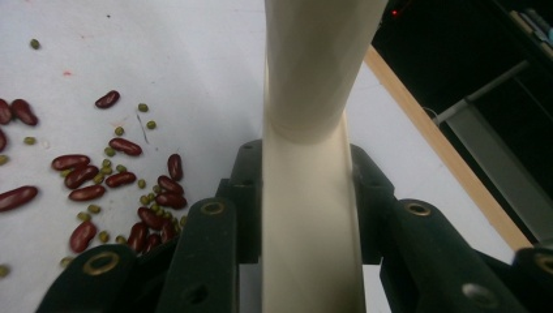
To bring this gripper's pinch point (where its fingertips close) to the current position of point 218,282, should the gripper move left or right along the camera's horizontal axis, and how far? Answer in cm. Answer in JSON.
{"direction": "left", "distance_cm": 1.9}

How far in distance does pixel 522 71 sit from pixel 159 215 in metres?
1.555

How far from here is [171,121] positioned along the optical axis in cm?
18.3

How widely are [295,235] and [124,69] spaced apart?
17.1 centimetres

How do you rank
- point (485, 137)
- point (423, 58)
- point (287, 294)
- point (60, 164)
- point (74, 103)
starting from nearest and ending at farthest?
point (287, 294) → point (60, 164) → point (74, 103) → point (485, 137) → point (423, 58)

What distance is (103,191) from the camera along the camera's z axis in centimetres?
14.2

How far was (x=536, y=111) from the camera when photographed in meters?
1.191

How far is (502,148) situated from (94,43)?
1630 millimetres

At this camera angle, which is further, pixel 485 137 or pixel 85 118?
pixel 485 137

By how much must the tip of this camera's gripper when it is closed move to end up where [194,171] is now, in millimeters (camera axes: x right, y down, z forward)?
(-58, 3, 61)

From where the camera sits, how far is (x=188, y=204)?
16.1cm

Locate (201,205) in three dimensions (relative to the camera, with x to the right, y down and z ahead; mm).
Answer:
(-19, 13, 74)

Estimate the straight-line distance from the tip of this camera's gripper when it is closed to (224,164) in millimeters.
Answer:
85

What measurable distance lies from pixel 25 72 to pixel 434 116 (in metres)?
1.654

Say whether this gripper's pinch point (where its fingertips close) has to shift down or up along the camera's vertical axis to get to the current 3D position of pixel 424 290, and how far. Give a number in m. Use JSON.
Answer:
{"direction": "down", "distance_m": 0.018}

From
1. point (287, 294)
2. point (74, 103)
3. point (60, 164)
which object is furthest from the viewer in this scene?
point (74, 103)

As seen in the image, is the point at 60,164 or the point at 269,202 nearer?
the point at 269,202

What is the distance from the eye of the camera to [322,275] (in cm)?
7.3

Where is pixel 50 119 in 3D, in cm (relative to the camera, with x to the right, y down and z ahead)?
(-12.0, -2.0, 14.9)

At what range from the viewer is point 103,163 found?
14.9 centimetres

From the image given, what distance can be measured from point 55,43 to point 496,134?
5.362 ft

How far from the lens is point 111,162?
153 millimetres

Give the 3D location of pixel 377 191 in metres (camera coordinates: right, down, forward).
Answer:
(0.028, 0.010, 0.079)

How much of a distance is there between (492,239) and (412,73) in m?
1.509

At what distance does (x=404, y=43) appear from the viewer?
1619 millimetres

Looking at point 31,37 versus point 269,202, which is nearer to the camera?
point 269,202

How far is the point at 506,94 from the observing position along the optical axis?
1.244 metres
